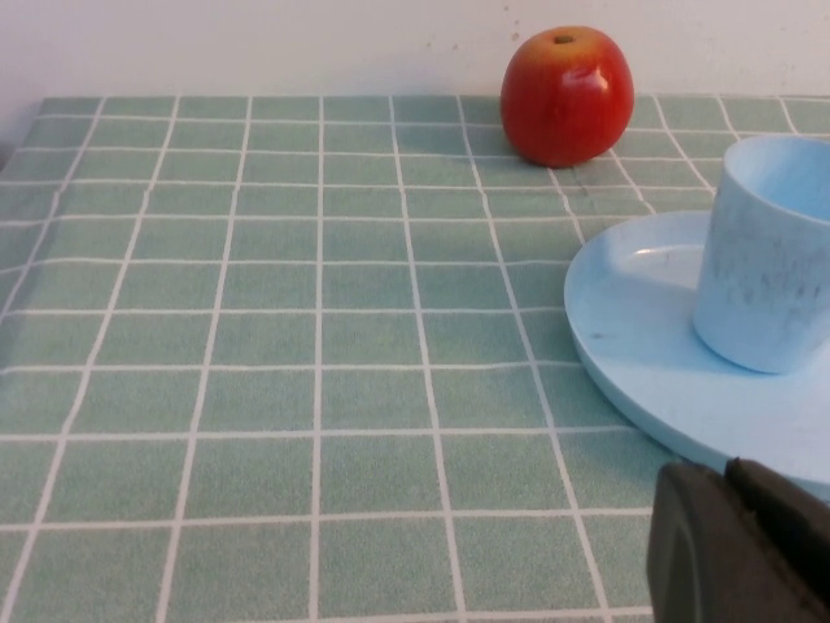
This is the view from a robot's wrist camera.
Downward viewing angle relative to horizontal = 38°
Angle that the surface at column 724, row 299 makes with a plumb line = 8°
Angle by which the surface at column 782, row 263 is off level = 80°
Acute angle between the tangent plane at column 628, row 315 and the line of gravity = 87°
